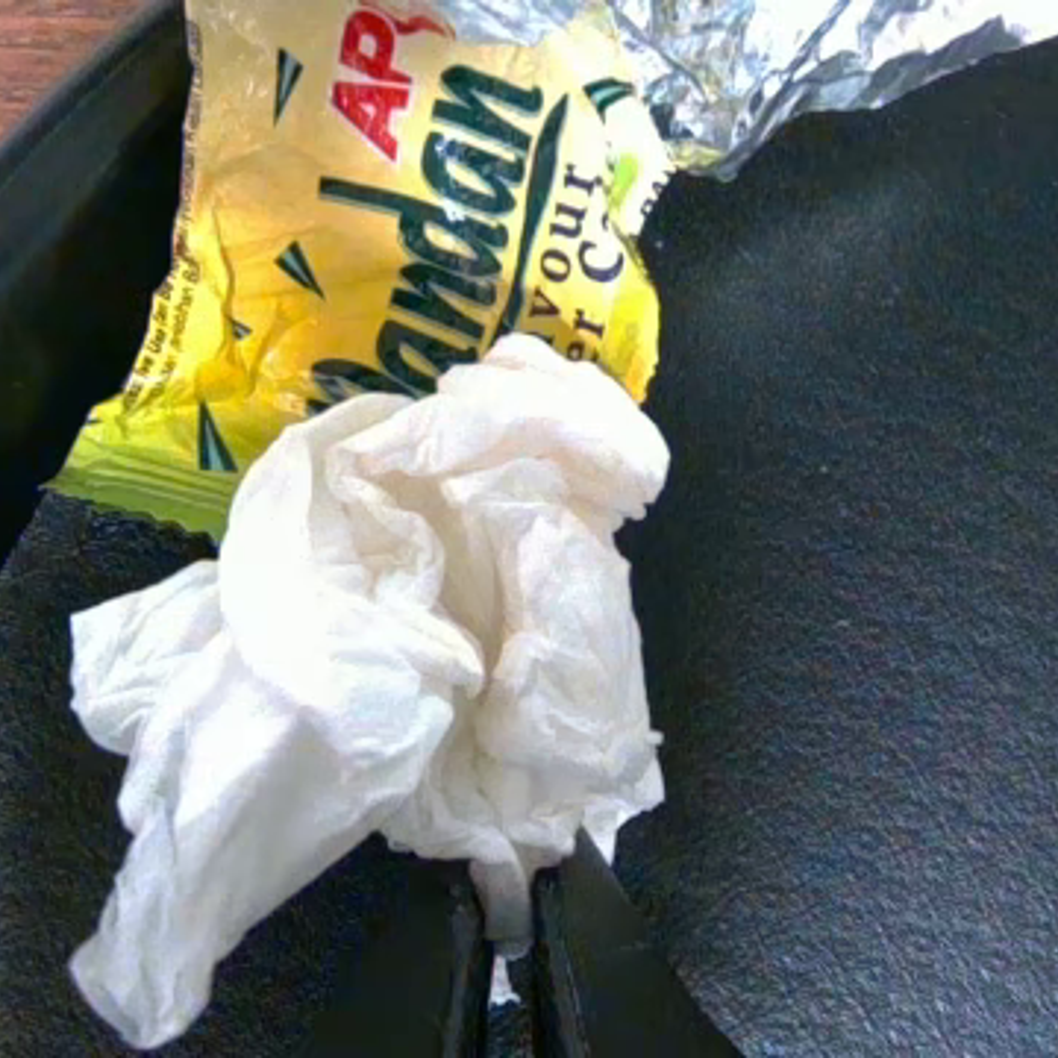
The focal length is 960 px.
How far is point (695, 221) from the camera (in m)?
0.12
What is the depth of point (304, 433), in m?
0.08
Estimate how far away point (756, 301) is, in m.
0.12
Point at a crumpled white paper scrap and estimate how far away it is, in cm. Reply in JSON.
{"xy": [371, 692], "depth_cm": 7.7}
